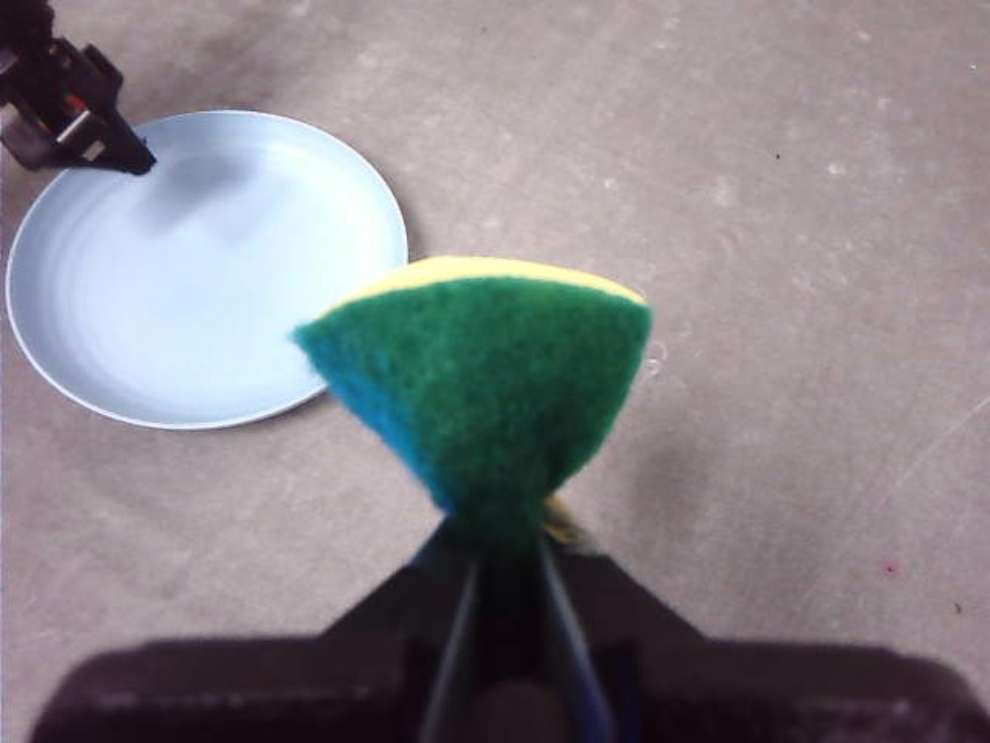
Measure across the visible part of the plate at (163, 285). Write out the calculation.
Real span ≈ 19.5 cm
Opposite edges: (103, 413), (292, 121)
Apparent span = √((292 − 103)² + (413 − 121)²) = 348 px
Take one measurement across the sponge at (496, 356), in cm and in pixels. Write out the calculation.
Real span ≈ 4.4 cm
Opposite edges: (413, 263), (588, 457)
Apparent span = √((588 − 413)² + (457 − 263)²) = 261 px
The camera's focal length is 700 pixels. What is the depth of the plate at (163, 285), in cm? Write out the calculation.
Depth = focal length × real span / apparent span = 700 × 19.5 / 348 = 39.2 cm
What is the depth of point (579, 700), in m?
0.077
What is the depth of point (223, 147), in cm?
41.2
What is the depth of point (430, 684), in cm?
6.8
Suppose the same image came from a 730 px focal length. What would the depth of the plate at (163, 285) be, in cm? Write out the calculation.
Depth = focal length × real span / apparent span = 730 × 19.5 / 348 = 40.9 cm
